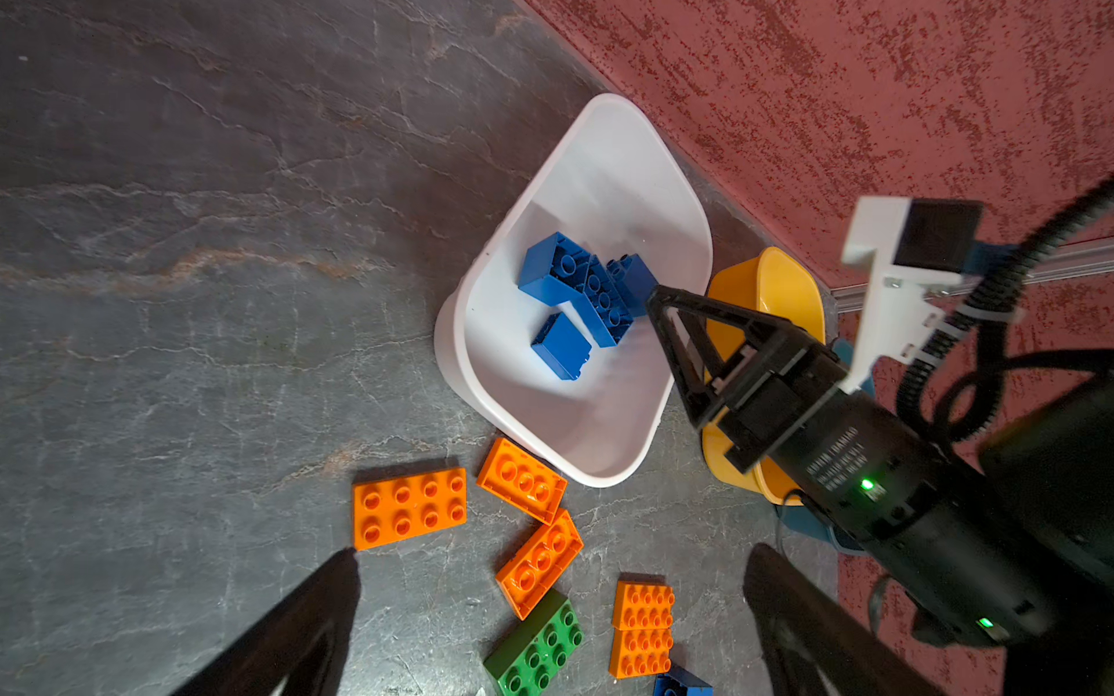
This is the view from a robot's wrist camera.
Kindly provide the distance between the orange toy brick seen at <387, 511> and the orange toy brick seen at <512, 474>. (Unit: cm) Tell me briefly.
I get 8.0 centimeters.
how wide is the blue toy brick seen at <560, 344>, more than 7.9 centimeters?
No
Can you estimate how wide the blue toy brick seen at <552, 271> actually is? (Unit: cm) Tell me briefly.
It's about 4.6 centimeters across.
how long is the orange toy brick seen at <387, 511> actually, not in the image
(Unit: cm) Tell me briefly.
It comes to about 6.3 centimeters.
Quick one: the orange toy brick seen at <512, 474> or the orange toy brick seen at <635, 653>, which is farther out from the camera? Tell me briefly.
The orange toy brick seen at <635, 653>, I'd say.
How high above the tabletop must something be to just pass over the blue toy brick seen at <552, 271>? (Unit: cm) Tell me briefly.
It reaches 4.5 centimeters.
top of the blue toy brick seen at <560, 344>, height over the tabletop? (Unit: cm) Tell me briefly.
Its top is 1.9 centimeters up.
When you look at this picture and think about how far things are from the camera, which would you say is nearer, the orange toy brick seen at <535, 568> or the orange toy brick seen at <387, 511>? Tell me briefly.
the orange toy brick seen at <387, 511>
